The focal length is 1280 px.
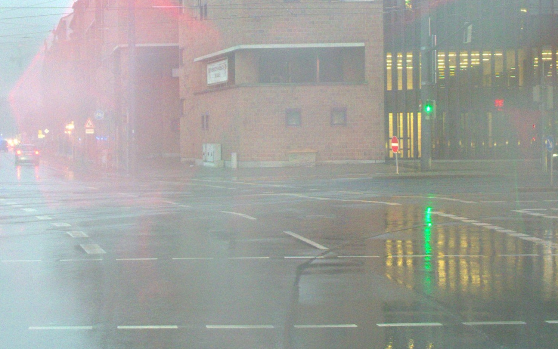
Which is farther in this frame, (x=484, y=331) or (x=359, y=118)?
(x=359, y=118)

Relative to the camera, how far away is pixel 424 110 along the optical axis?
68.3m

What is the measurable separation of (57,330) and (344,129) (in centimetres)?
5911

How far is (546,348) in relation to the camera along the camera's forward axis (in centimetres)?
4415

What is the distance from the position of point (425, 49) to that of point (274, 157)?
9.89 meters

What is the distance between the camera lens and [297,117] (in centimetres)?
6878

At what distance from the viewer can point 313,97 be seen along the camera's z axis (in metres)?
68.6

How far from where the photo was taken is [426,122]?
68236 mm

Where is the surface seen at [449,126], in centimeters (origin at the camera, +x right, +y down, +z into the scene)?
(894, -250, 6751)

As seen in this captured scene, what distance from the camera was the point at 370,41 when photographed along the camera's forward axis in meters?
68.4

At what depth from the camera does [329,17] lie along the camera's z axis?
6847 centimetres

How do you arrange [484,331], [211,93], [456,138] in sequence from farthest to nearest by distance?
[211,93], [456,138], [484,331]

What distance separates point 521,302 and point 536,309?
555 mm

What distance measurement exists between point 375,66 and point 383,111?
121 inches

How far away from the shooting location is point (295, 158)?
6873 cm

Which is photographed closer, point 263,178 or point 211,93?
point 263,178

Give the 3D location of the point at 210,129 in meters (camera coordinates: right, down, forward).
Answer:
(-4.24, -2.78, 78.95)

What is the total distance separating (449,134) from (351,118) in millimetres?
5584

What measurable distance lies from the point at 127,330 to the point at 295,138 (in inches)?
2322

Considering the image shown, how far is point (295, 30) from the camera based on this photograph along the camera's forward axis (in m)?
68.5

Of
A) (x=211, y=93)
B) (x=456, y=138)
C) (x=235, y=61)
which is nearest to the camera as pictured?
(x=456, y=138)

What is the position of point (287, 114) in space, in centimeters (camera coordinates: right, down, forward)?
(46, -319, 6870)

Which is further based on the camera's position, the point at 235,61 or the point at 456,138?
the point at 235,61
